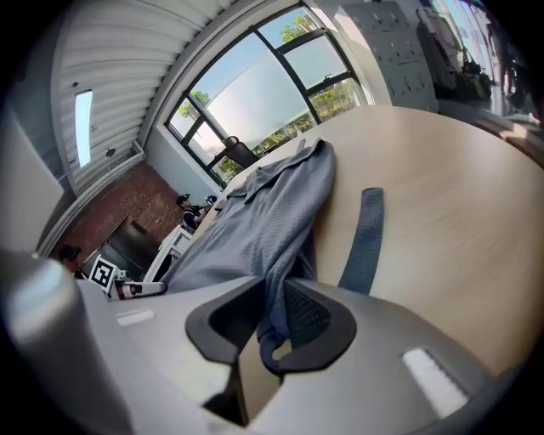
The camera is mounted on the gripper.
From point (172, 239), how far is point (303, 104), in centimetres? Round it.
Approx. 266 centimetres.

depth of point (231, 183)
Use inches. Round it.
Approx. 33 inches.

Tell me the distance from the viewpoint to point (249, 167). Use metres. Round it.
Approx. 0.84 metres.

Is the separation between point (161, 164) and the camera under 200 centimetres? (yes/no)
No.

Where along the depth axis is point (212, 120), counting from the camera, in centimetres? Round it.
Approx. 199 centimetres.

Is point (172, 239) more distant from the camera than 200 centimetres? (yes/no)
No.

